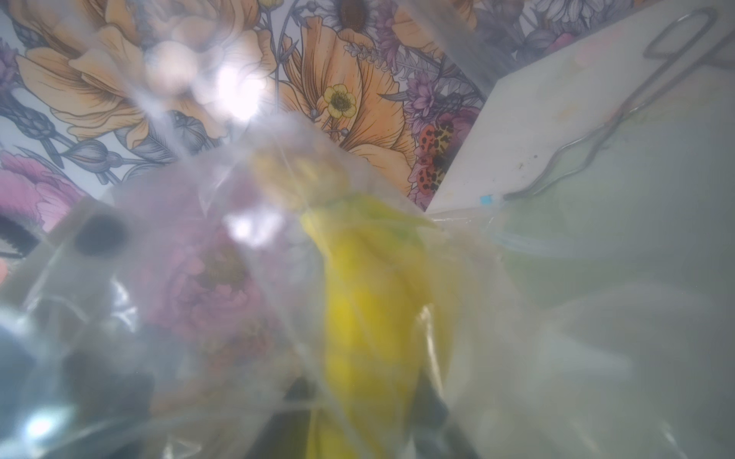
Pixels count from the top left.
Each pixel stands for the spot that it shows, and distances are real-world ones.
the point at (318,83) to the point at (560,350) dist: 0.51m
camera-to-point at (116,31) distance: 0.39m
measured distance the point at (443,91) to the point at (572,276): 0.45m
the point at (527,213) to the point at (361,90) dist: 0.37m
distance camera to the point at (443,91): 0.55m
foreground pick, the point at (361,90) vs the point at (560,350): the point at (560,350)
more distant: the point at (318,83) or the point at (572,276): the point at (318,83)
